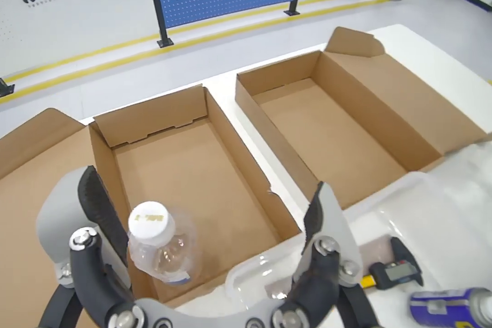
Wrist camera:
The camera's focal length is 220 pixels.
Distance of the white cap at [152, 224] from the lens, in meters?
I'd estimate 0.182 m.
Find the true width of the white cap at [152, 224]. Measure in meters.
It measures about 0.041 m.
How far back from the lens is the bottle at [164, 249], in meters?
Looks like 0.187 m.
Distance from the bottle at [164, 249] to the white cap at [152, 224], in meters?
roughly 0.025 m
